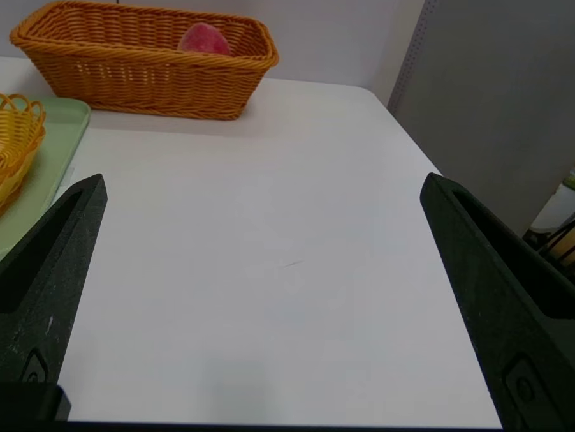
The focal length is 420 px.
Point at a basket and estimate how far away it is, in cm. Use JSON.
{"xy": [99, 46], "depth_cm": 42.7}
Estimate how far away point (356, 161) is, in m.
0.468
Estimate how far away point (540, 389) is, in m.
0.069
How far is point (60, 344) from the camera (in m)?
0.086
